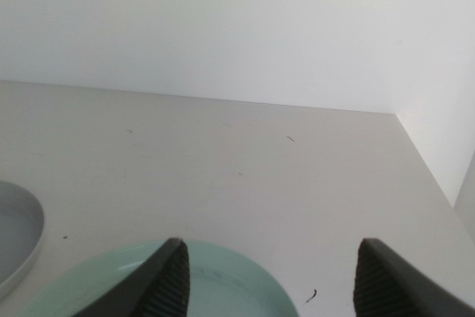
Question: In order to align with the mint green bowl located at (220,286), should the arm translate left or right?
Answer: Left, judging by the image.

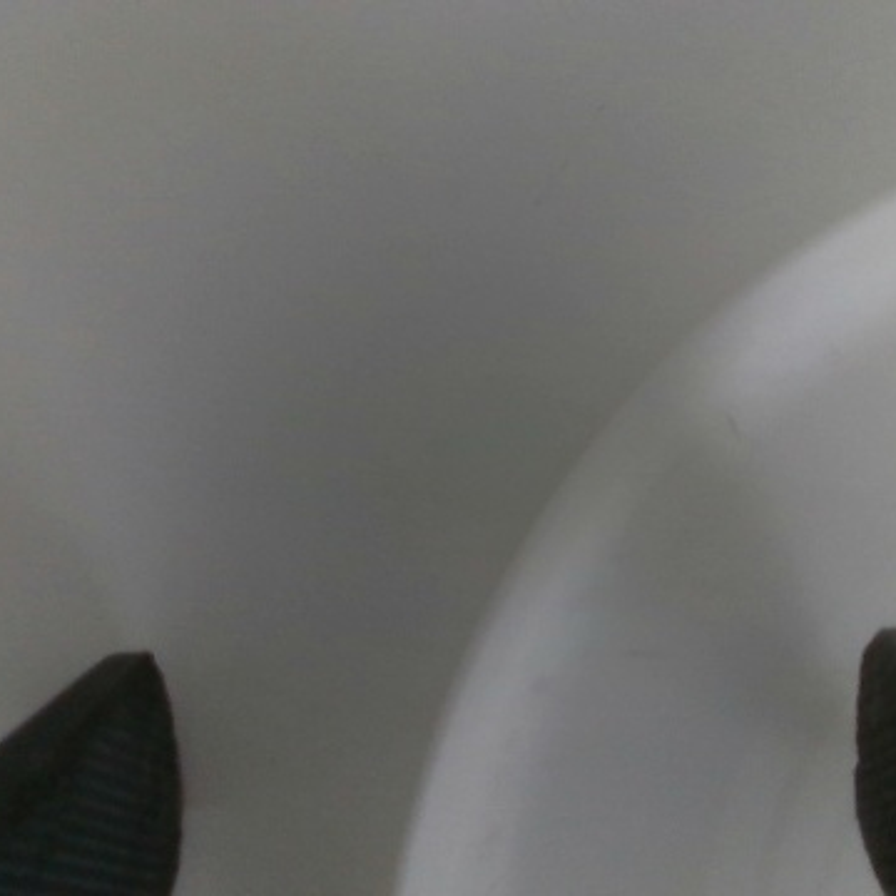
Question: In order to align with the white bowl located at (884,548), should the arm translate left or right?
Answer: Right, judging by the image.

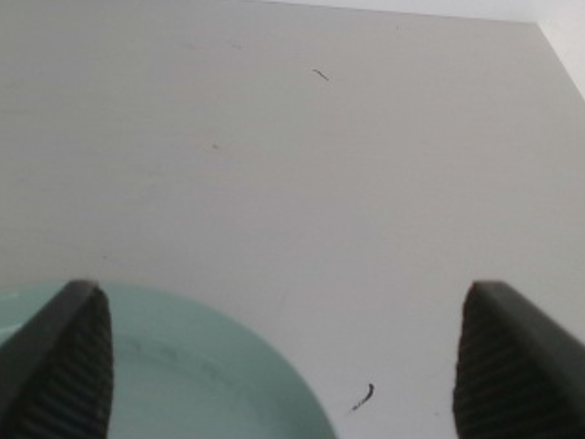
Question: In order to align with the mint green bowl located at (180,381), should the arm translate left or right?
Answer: Left, judging by the image.

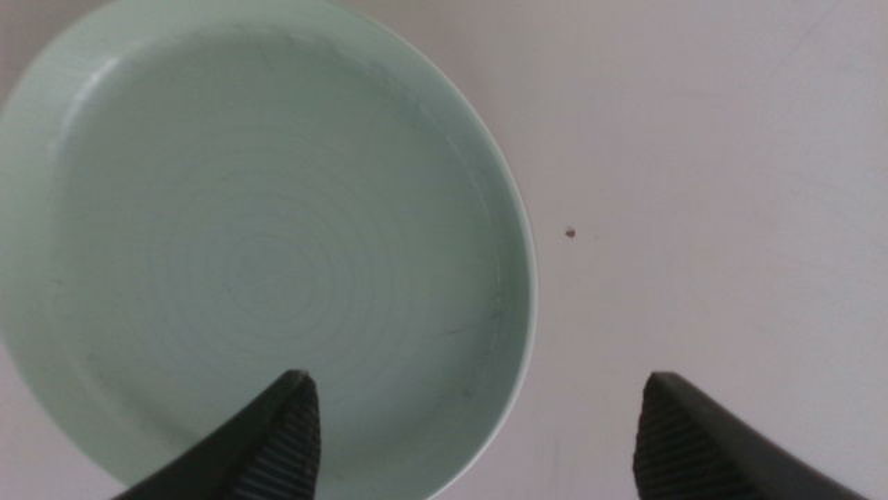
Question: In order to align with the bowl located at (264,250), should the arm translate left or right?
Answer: Left, judging by the image.

